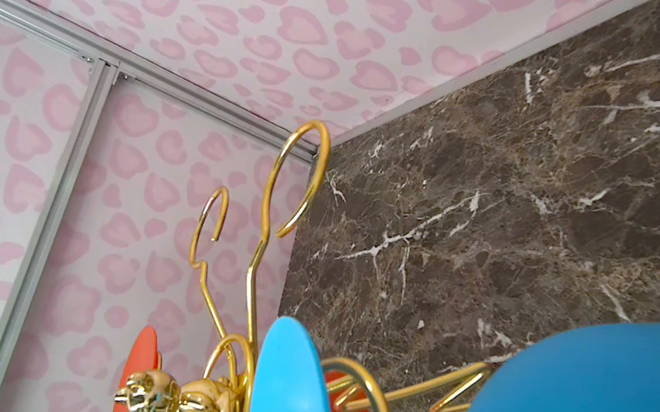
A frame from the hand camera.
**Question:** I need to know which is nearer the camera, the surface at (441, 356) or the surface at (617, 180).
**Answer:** The surface at (617, 180).

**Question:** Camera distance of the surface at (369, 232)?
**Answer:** 0.687 meters.

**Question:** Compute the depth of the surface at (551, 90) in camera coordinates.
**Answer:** 0.493 meters.

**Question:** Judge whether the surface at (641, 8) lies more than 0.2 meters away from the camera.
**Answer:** Yes.

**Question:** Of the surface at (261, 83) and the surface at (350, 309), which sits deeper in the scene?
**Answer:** The surface at (261, 83).

